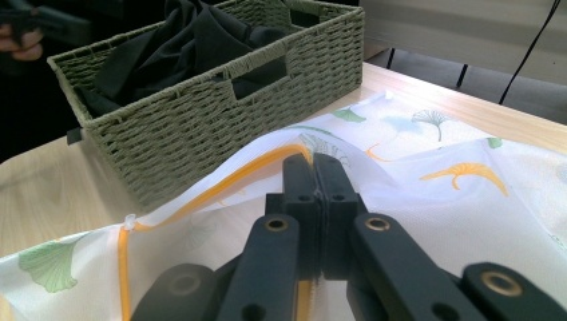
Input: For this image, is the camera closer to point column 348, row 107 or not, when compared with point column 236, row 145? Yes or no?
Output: no
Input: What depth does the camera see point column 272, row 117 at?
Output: about 381 mm
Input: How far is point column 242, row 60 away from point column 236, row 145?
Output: about 101 mm
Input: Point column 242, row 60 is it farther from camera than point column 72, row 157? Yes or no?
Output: no
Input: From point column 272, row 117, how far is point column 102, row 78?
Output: about 278 mm
